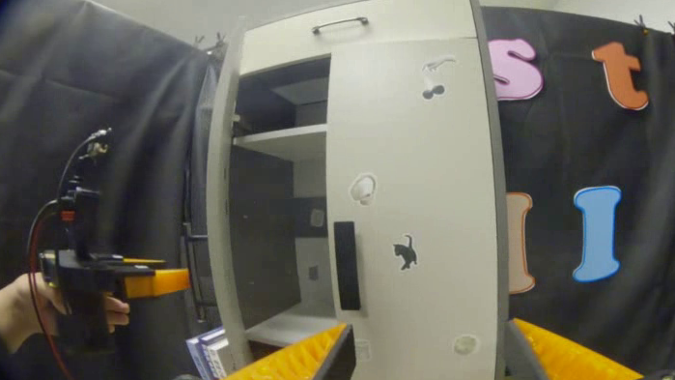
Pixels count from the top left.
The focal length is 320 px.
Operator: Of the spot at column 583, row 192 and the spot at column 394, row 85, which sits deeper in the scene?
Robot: spot at column 583, row 192
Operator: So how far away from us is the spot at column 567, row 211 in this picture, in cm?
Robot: 65.9
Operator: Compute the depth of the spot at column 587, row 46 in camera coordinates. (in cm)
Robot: 64.8
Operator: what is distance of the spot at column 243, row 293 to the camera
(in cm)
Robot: 59.6
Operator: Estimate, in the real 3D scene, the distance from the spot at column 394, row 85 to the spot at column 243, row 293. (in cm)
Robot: 53.2
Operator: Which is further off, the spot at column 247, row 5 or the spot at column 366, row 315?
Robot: spot at column 247, row 5
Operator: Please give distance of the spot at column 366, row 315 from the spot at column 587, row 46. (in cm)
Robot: 107.1
